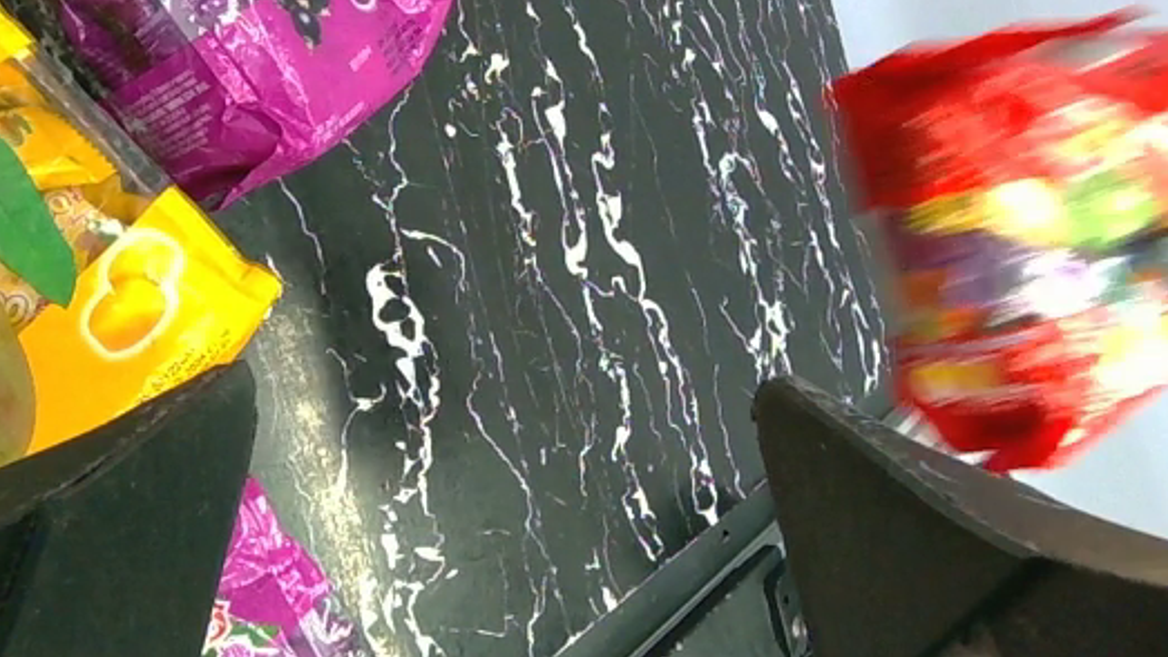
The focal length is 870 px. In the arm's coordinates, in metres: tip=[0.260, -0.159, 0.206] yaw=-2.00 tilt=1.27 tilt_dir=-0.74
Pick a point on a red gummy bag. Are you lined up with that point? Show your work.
Red gummy bag: pixel (1021, 150)
Spot straight below the gripper: (93, 441)
Offset right in the picture ≈ 0.205 m
Offset up in the picture ≈ 0.098 m
Picture right, in the arm's axes = (cos(yaw), sin(yaw)) = (cos(-2.00), sin(-2.00)) = (-0.416, -0.909)
Picture up, in the arm's axes = (-sin(yaw), cos(yaw)) = (0.909, -0.416)
Move = offset right × picture right + offset up × picture up = 0.205 × (-0.416, -0.909) + 0.098 × (0.909, -0.416) = (0.004, -0.227) m
Target = tip + move = (0.260, -0.159) + (0.004, -0.227) = (0.264, -0.386) m
Distance to move = √(0.004² + (-0.227)²) = 0.227 m
Lined up (within 0.02 m)? 0.227 ≥ 0.02, so no
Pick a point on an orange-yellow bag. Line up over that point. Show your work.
Orange-yellow bag: pixel (14, 284)
Spot straight below the gripper: (93, 441)
Offset right in the picture ≈ -0.046 m
Offset up in the picture ≈ 0.032 m
Picture right, in the arm's axes = (cos(yaw), sin(yaw)) = (cos(-2.00), sin(-2.00)) = (-0.416, -0.909)
Picture up, in the arm's axes = (-sin(yaw), cos(yaw)) = (0.909, -0.416)
Move = offset right × picture right + offset up × picture up = -0.046 × (-0.416, -0.909) + 0.032 × (0.909, -0.416) = (0.048, 0.029) m
Target = tip + move = (0.260, -0.159) + (0.048, 0.029) = (0.308, -0.130) m
Distance to move = √(0.048² + 0.029²) = 0.056 m
Lined up before moving (within 0.02 m)? 0.056 ≥ 0.02, so no
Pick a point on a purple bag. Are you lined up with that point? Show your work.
Purple bag: pixel (242, 7)
Spot straight below the gripper: (93, 441)
Offset right in the picture ≈ 0.000 m
Offset up in the picture ≈ 0.128 m
Picture right, in the arm's axes = (cos(yaw), sin(yaw)) = (cos(-2.00), sin(-2.00)) = (-0.416, -0.909)
Picture up, in the arm's axes = (-sin(yaw), cos(yaw)) = (0.909, -0.416)
Move = offset right × picture right + offset up × picture up = 0.000 × (-0.416, -0.909) + 0.128 × (0.909, -0.416) = (0.116, -0.053) m
Target = tip + move = (0.260, -0.159) + (0.116, -0.053) = (0.376, -0.212) m
Distance to move = √(0.116² + (-0.053)²) = 0.128 m
Lined up (within 0.02 m)? 0.128 ≥ 0.02, so no
